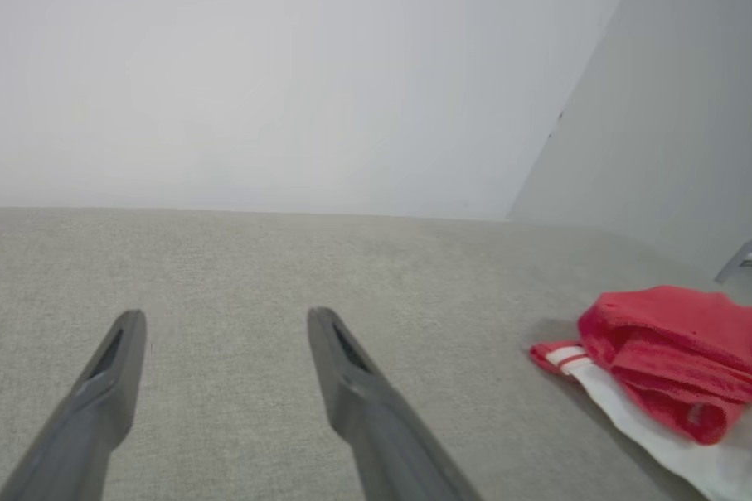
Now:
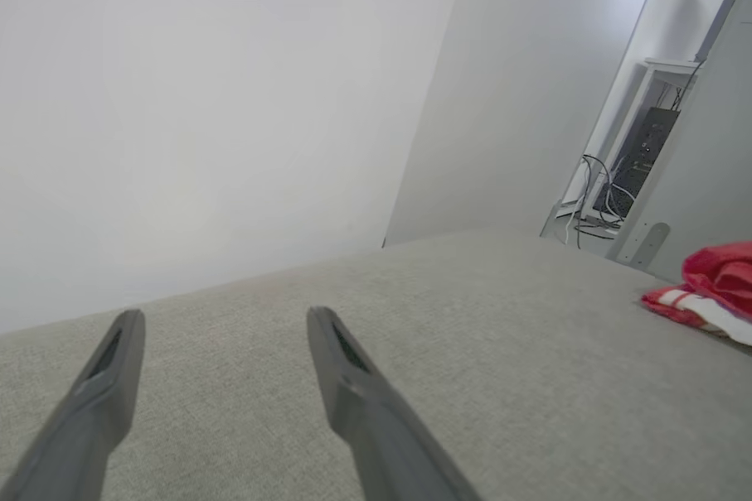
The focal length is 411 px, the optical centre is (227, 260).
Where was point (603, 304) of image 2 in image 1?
[629, 281]
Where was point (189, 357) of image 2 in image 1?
[288, 225]
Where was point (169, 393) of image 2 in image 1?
[272, 234]
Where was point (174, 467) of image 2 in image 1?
[267, 256]
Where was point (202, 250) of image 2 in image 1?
[320, 188]
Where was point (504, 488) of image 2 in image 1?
[435, 309]
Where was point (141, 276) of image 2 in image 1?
[272, 196]
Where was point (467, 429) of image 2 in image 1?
[434, 287]
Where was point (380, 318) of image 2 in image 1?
[420, 237]
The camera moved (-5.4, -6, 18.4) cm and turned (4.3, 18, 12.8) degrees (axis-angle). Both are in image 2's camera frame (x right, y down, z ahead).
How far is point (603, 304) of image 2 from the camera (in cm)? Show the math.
In image 1: (629, 281)
Lens distortion: too large to triangulate
Estimated depth ≈ 35.3 cm
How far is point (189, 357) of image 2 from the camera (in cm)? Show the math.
In image 1: (288, 225)
Lens distortion: small
With the camera's turn undone = (288, 225) rotated by (-4.3, -18, -12.8) degrees = (153, 258)
Parallax in y = 258 - 357 = -99 px
Pixels from centre = 258 - 260 = -2 px
Depth = (focal length × move down - pixels from centre × move ahead) / parallax = (411 × (-6) - (-2) × 18.4) / (-99) = (-2466 - (-36.8)) / (-99) = -2429.2 / (-99) = 24.5 cm
